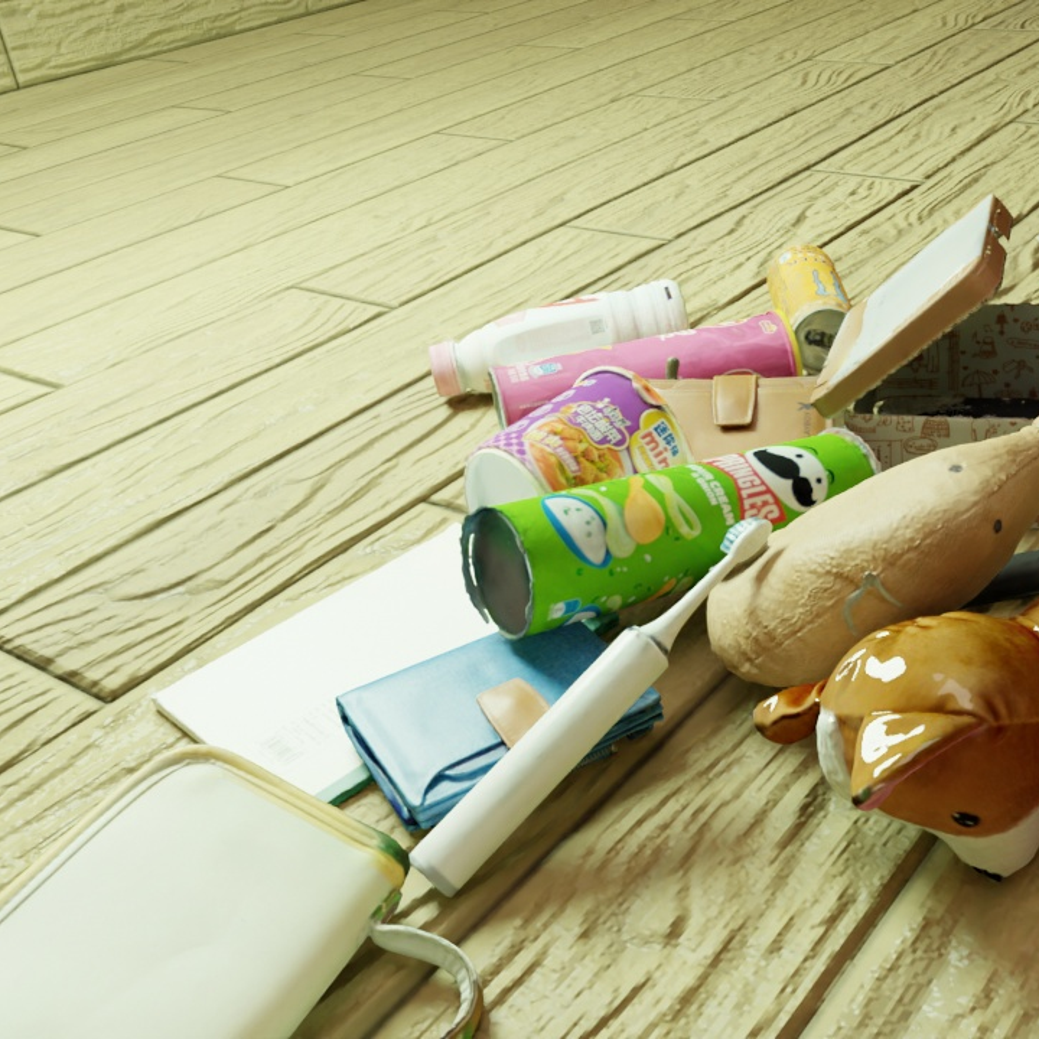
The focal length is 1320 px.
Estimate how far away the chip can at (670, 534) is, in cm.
71.4
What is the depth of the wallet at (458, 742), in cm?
64.5
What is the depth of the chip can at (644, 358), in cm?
92.4
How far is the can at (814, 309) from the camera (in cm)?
104.2
